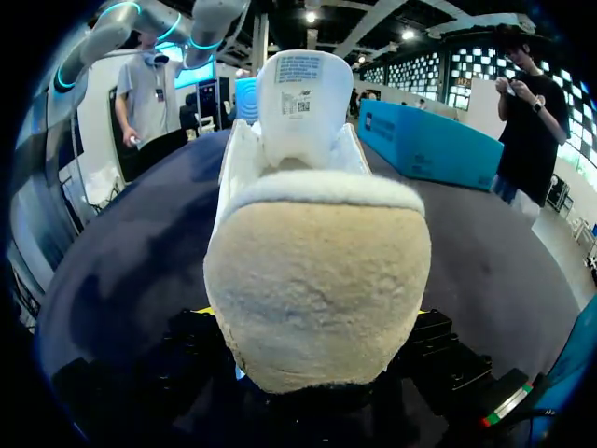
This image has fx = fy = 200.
From the surface at (x=219, y=167), how far is the surface at (x=471, y=287)? I need it in centimetres.
44.7
Using depth, how far is the surface at (x=252, y=119) from the surface at (x=150, y=228)? I need it in centimetres.
320.9
Give me the depth of the surface at (x=219, y=167). I need it in centimetres.
35.4
Okay, how far behind the surface at (x=457, y=237) does the surface at (x=436, y=211) sit? I need it in centimetres.
4.6
Let me check the distance from the surface at (x=457, y=237) to the surface at (x=185, y=243). I need it in centimetres.
32.9
